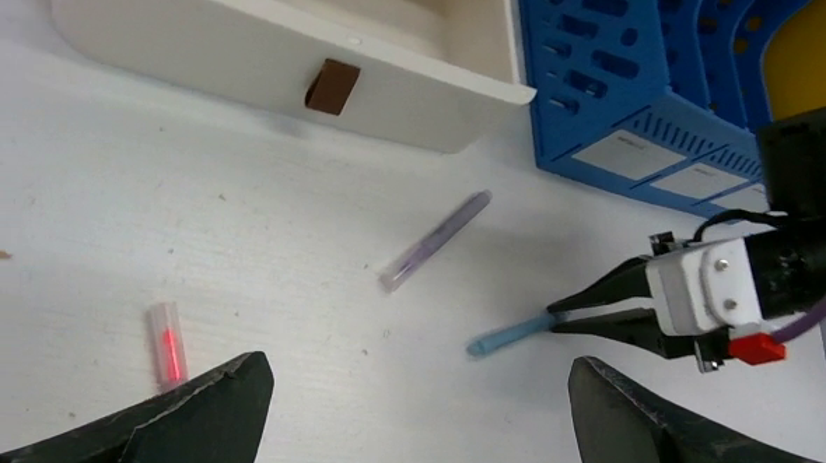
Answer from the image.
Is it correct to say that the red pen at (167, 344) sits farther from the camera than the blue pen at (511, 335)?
no
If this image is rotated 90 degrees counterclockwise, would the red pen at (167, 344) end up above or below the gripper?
below
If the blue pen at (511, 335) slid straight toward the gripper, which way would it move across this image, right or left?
left
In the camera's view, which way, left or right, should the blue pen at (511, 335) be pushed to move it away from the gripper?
right
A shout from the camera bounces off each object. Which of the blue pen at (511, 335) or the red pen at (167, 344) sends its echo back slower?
the blue pen
